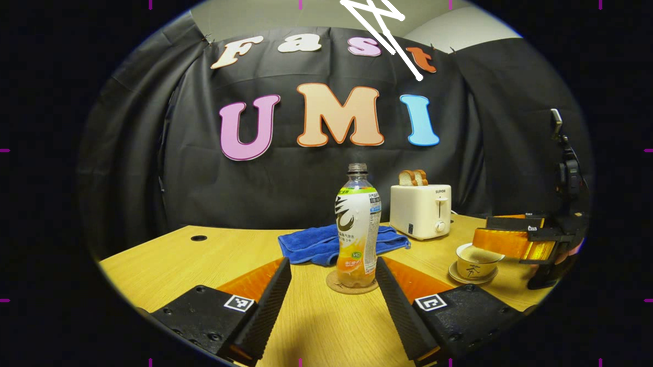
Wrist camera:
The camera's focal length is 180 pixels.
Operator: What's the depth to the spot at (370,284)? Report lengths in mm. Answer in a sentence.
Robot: The distance from the camera to the spot at (370,284) is 224 millimetres.
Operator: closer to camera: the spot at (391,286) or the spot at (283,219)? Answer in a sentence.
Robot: Checking the spot at (391,286) against the spot at (283,219), the one with less depth is the spot at (391,286).
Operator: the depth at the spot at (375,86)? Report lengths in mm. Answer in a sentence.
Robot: The image puts the spot at (375,86) at a depth of 674 millimetres.
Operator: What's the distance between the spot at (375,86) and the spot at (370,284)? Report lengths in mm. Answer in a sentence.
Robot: As the crow flies, the spot at (375,86) to the spot at (370,284) is 839 millimetres.
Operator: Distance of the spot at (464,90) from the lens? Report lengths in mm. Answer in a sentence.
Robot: The estimated depth of the spot at (464,90) from the camera is 700 millimetres.
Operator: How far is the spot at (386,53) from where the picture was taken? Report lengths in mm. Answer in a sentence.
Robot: Judging by eye, the spot at (386,53) is 675 millimetres from the camera.
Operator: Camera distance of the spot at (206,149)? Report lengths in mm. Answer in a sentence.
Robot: The camera sees the spot at (206,149) at a depth of 620 millimetres.
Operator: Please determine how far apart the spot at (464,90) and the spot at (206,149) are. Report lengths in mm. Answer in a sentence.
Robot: The 3D distance between the spot at (464,90) and the spot at (206,149) comes to 1491 millimetres.
